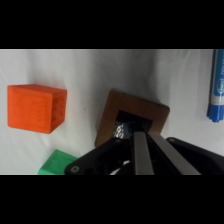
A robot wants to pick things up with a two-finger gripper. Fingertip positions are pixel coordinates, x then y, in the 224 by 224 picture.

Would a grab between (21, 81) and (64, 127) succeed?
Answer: Yes

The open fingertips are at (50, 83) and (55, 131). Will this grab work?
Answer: Yes

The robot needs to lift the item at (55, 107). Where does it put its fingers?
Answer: [[26, 78], [57, 131]]

